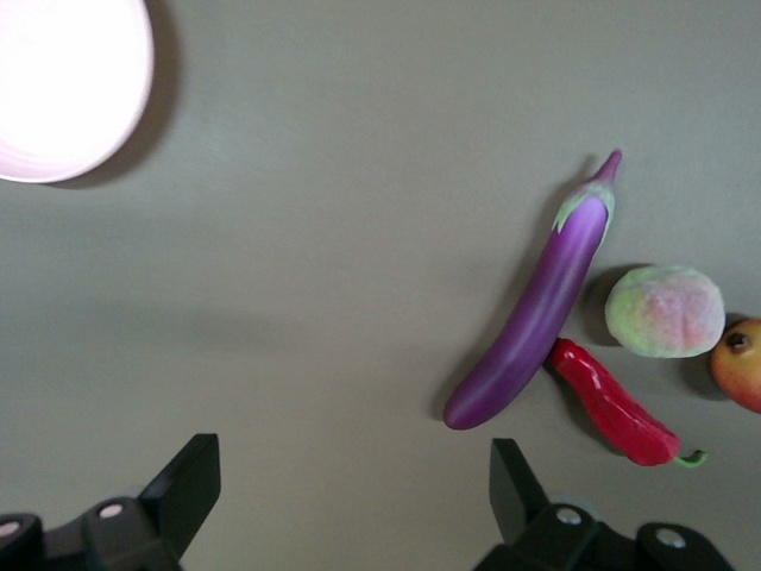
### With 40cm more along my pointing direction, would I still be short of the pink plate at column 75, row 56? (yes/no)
No

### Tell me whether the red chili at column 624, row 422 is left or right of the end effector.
Right, that's it.

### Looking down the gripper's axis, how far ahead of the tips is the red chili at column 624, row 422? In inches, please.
7.8in.

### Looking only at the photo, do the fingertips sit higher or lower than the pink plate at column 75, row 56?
The fingertips are lower in the photo.

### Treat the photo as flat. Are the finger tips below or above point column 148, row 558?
The finger tips appear above point column 148, row 558 in the photo.

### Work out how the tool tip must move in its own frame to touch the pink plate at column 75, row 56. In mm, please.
The gripper should go 226mm left, 224mm up and 205mm forward.

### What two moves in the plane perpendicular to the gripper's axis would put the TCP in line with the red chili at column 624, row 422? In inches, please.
The sideways and vertical offset from the gripper's axis to the red chili at column 624, row 422 is 8.0in right and 2.4in down.

